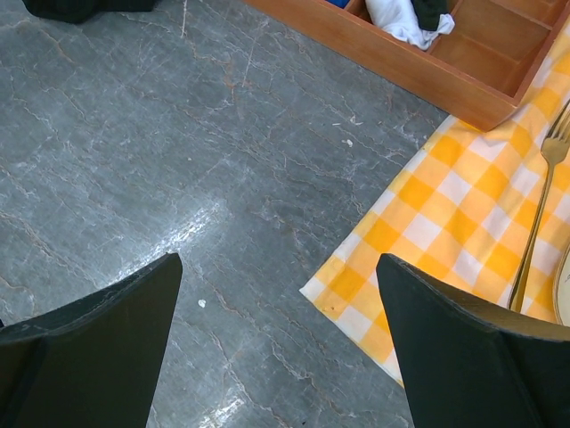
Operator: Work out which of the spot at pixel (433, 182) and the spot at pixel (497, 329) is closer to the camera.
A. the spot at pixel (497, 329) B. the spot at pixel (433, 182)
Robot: A. the spot at pixel (497, 329)
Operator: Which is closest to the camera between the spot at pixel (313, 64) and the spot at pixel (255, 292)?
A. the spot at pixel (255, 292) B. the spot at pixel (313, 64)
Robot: A. the spot at pixel (255, 292)
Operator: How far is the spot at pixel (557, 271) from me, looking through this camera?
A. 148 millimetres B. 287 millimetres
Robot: B. 287 millimetres
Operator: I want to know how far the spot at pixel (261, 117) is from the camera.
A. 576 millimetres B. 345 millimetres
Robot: B. 345 millimetres
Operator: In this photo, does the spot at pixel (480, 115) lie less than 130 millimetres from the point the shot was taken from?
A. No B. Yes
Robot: A. No
